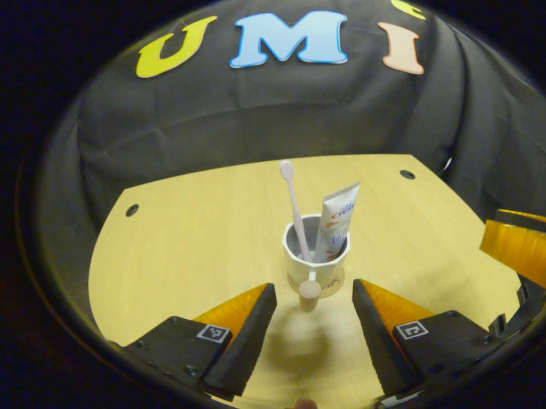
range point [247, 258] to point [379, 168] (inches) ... 20.2
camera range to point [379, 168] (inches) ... 20.6
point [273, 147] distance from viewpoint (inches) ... 24.0
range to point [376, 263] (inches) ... 11.0
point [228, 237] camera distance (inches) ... 14.5
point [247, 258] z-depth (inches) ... 12.7
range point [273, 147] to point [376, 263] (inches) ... 20.4
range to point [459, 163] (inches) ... 15.3
